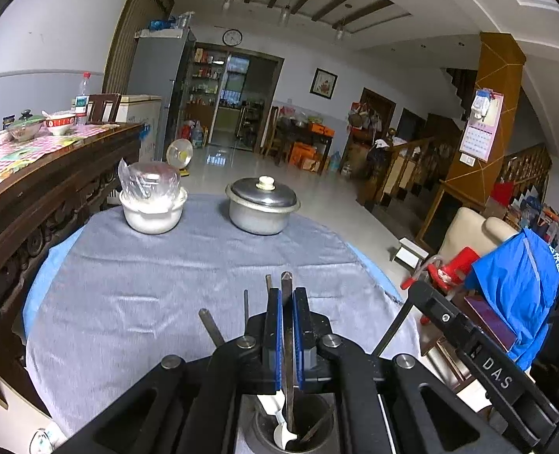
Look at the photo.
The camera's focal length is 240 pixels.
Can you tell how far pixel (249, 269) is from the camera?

The z-distance from the camera to pixel (249, 269) is 529 millimeters.

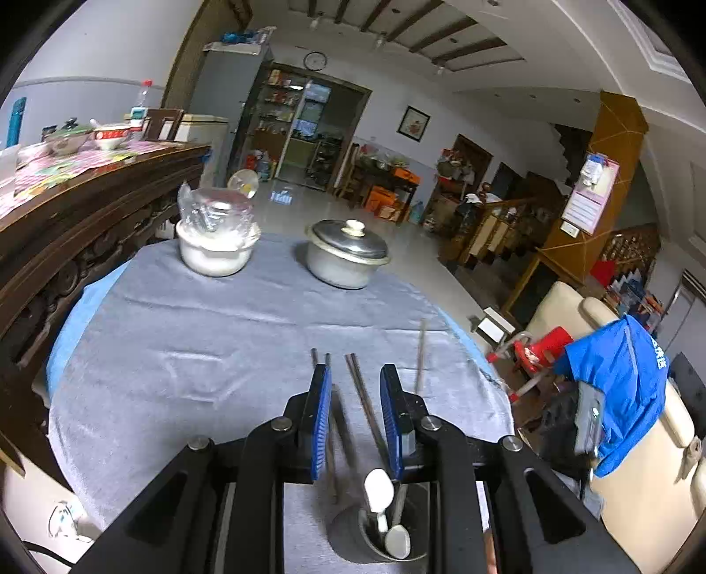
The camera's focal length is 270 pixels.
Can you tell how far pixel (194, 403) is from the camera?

The z-distance from the camera to pixel (194, 403) is 279 millimeters.

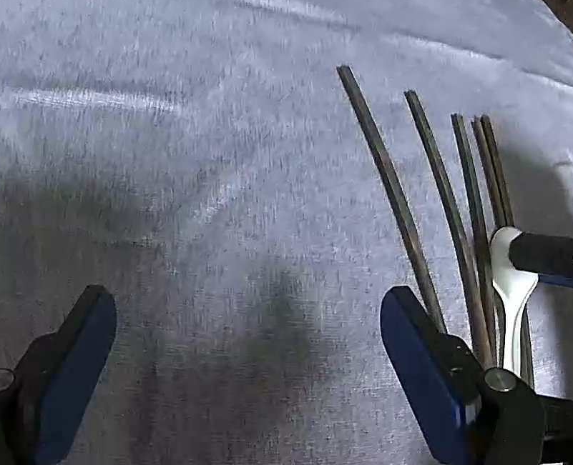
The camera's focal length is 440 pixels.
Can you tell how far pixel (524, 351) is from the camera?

The z-distance from the camera to pixel (524, 351) is 210 millimeters.

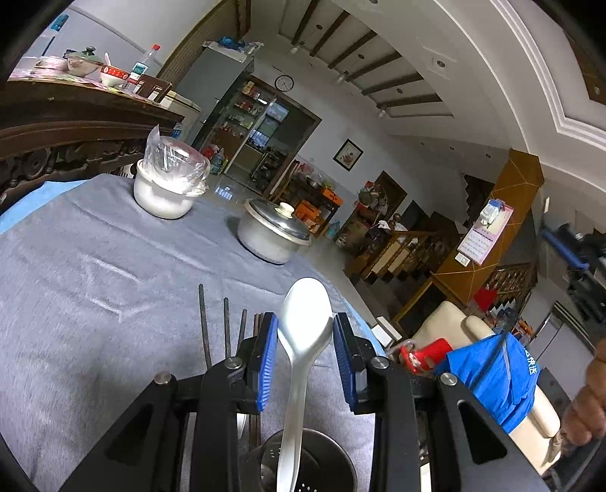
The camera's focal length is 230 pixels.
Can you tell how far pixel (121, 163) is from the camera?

The z-distance from the camera to pixel (121, 163) is 502 millimeters.

